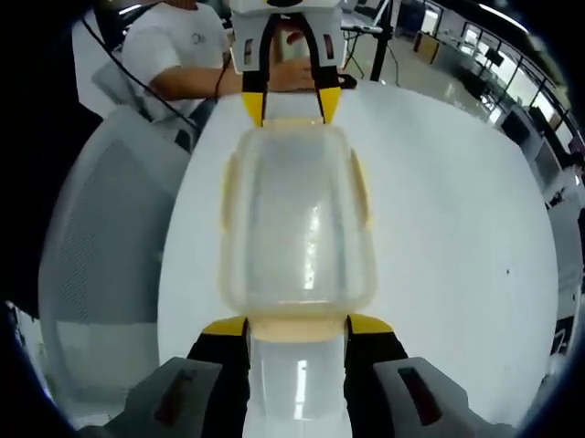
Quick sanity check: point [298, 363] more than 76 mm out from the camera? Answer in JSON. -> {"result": true}
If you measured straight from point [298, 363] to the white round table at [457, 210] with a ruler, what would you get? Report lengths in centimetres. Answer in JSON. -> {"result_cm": 32.6}
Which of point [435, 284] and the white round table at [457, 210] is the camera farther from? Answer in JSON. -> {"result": "white round table at [457, 210]"}
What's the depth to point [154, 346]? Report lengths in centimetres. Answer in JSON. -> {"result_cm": 18.6}
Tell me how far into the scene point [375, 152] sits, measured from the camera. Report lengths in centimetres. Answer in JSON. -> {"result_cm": 27.6}
